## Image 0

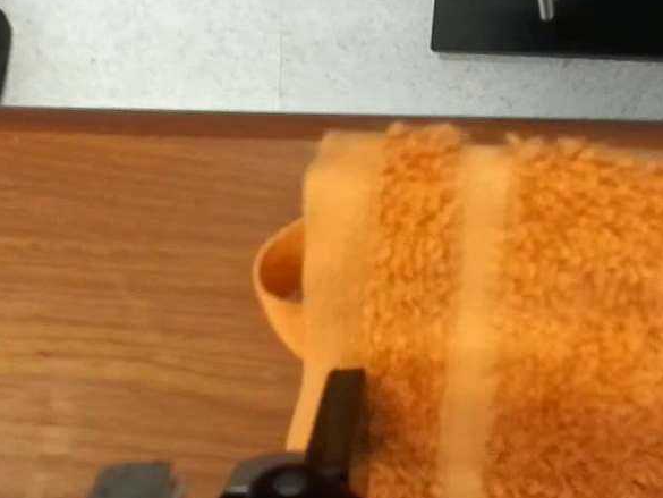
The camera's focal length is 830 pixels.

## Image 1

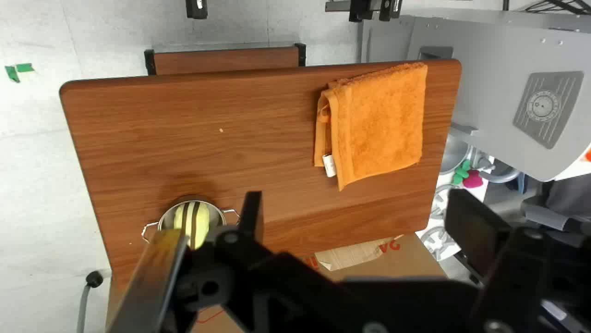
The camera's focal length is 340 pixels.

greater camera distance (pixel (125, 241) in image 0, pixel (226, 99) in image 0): Pixel (226, 99) in image 0
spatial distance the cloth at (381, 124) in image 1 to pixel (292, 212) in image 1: 23 cm
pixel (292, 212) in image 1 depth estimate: 65 cm
